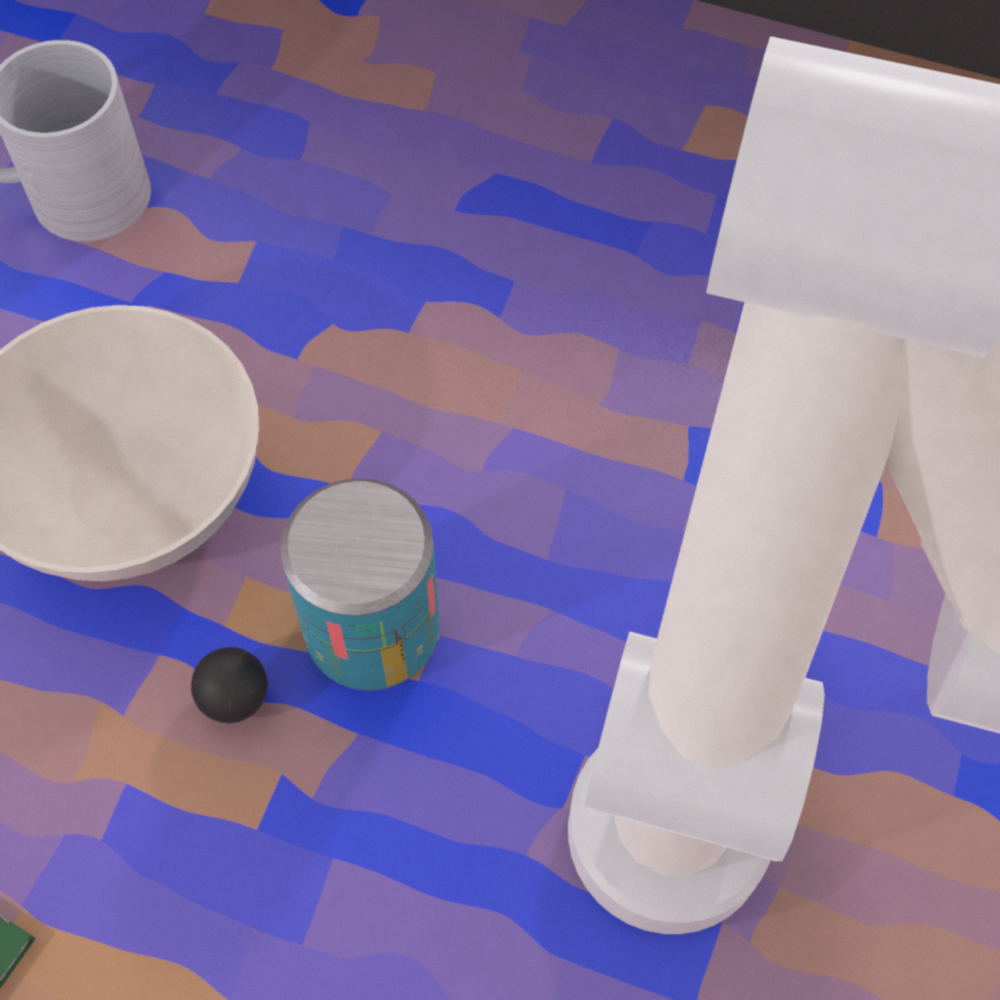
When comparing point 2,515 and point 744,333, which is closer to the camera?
point 744,333

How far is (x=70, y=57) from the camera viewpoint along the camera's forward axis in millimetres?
881

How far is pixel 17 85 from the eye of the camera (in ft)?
2.890

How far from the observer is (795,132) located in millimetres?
401

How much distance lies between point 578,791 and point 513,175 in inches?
16.70

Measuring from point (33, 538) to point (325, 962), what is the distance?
28.2cm

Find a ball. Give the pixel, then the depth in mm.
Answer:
(229, 685), 744 mm

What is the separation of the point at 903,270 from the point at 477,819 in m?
0.433

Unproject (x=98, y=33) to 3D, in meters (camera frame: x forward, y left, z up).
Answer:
(1.007, 0.278, 0.323)

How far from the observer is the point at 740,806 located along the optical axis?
0.584 m

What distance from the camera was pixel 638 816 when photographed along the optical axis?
603 millimetres

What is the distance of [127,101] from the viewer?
38.51 inches

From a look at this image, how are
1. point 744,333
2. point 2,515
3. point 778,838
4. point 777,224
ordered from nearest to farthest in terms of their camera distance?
point 777,224 → point 744,333 → point 778,838 → point 2,515

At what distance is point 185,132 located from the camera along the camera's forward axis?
966 mm

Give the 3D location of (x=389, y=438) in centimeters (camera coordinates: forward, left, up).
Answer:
(85.7, 6.5, 3.6)

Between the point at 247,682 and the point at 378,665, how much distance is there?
68mm

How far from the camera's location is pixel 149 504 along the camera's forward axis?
0.831 m

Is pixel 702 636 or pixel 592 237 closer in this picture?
pixel 702 636
